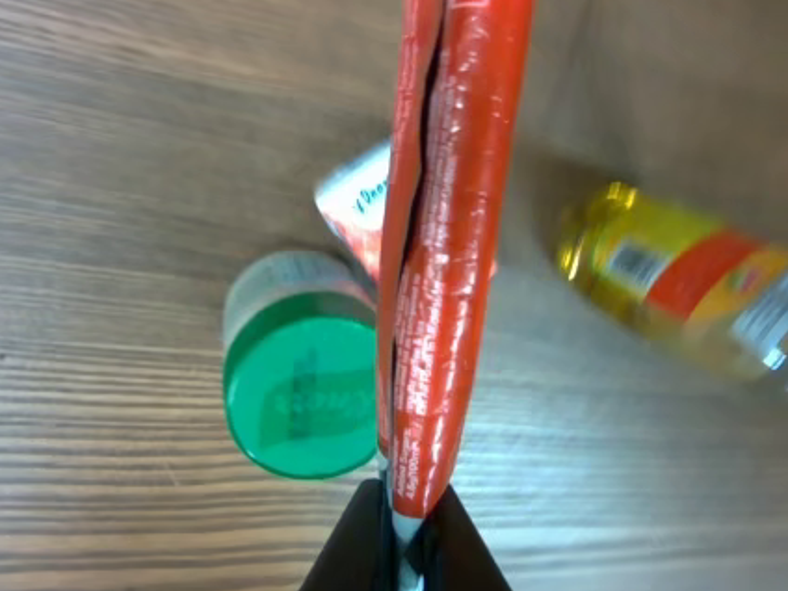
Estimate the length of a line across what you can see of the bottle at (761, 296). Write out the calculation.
Physical span ≈ 5.5 cm
Edge pixels: (727, 376), (783, 245)
Apparent span = √((783 - 727)² + (376 - 245)²) = 142 px
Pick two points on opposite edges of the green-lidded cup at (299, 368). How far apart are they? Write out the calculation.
Physical span ≈ 9.5 cm
Edge pixels: (299, 251), (299, 478)
Apparent span = 478 - 251 = 227 px
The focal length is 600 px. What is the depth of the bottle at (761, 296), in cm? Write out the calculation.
Depth = focal length · physical span / apparent span = 600 · 5.5 / 142 = 23.2 cm
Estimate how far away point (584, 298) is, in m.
0.329
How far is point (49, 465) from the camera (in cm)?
27.9
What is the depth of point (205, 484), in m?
0.305
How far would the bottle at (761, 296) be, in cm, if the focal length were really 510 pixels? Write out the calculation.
Depth = focal length · physical span / apparent span = 510 · 5.5 / 142 = 19.8 cm
